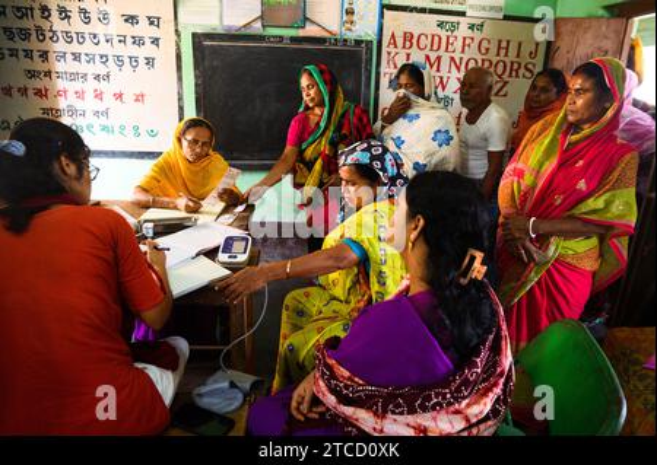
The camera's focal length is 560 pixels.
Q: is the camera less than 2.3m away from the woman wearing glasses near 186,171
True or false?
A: false
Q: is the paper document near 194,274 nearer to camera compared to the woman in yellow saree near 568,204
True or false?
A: true
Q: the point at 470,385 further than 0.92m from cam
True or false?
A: true
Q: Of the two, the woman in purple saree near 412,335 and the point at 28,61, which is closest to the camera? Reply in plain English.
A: Pretty sure it's the woman in purple saree near 412,335.
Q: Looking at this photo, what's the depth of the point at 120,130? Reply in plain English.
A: Approximately 3.17m.
